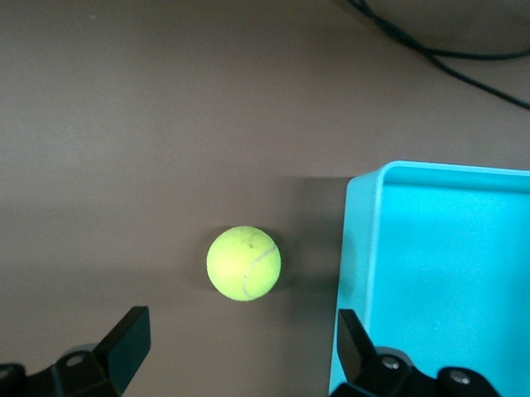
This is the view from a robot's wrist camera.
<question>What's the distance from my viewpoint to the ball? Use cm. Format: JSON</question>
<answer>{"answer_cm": 26.1}</answer>
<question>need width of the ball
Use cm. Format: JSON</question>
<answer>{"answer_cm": 6.4}</answer>
